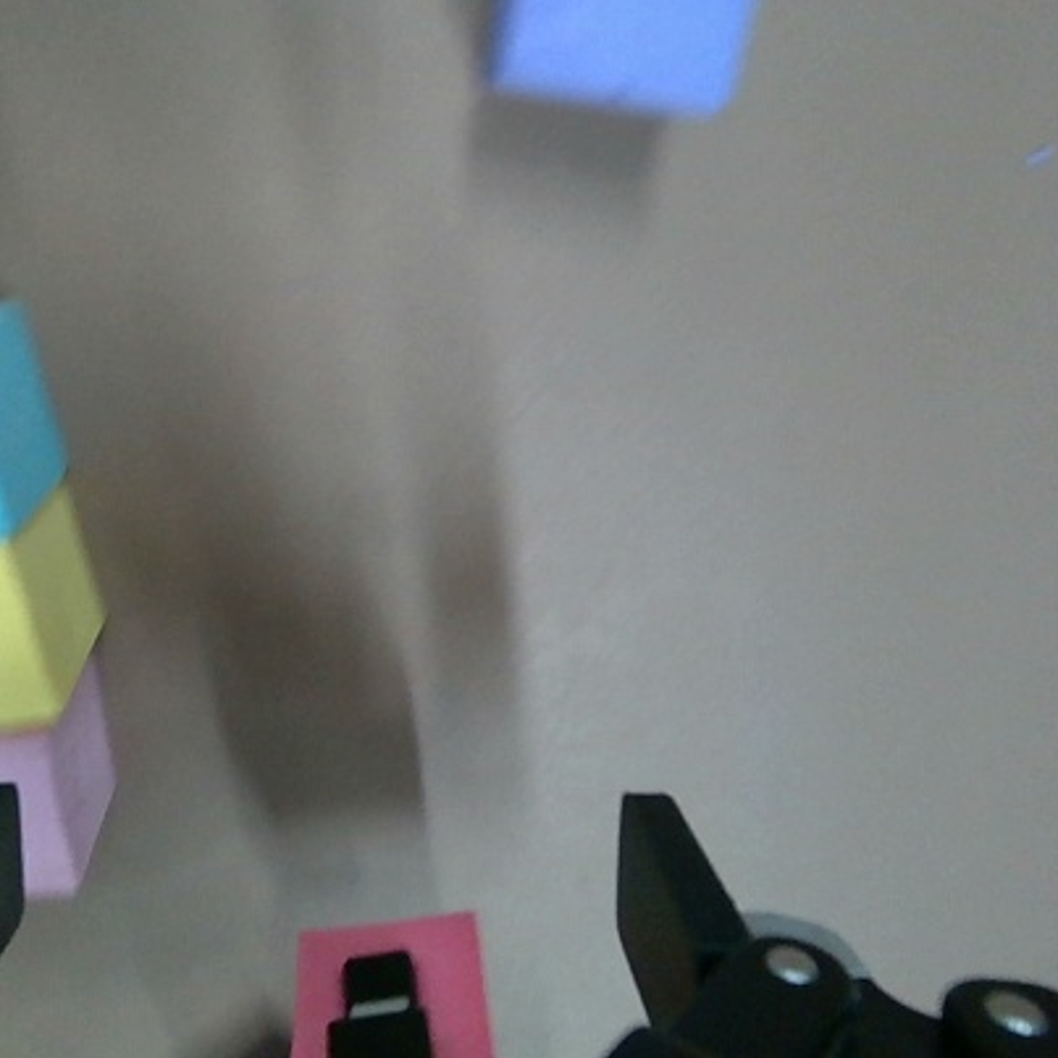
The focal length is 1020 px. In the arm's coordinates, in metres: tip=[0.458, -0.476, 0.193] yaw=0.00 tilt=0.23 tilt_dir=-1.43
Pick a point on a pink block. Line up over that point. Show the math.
Pink block: pixel (444, 949)
Where the gripper would land: (335, 459)
Gap right in the image: about 0.029 m
Gap up in the image: about -0.110 m
Image right, in the arm's axes = (cos(yaw), sin(yaw)) = (cos(0.00), sin(0.00)) = (1.000, 0.000)
Image up, in the arm's axes = (-sin(yaw), cos(yaw)) = (0.000, 1.000)
Move = gap right * image right + gap up * image up = 0.029 * (1.000, 0.000) + (-0.110) * (0.000, 1.000) = (0.029, -0.110) m
Goal = tip + move = (0.458, -0.476) + (0.029, -0.110) = (0.487, -0.586) m
Distance to move = sqrt(0.029^2 + (-0.110)^2) = 0.114 m
Lined up already (within 0.02 m)? 0.114 >= 0.02, so no
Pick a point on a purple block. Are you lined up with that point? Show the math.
Purple block: pixel (59, 765)
Where the gripper would land: (335, 459)
Gap right in the image: about -0.093 m
Gap up in the image: about -0.087 m
Image right, in the arm's axes = (cos(yaw), sin(yaw)) = (cos(0.00), sin(0.00)) = (1.000, 0.000)
Image up, in the arm's axes = (-sin(yaw), cos(yaw)) = (0.000, 1.000)
Move = gap right * image right + gap up * image up = -0.093 * (1.000, 0.000) + (-0.087) * (0.000, 1.000) = (-0.093, -0.087) m
Goal = tip + move = (0.458, -0.476) + (-0.093, -0.087) = (0.365, -0.563) m
Distance to move = sqrt((-0.093)^2 + (-0.087)^2) = 0.127 m
Lined up (within 0.02 m)? 0.127 >= 0.02, so no
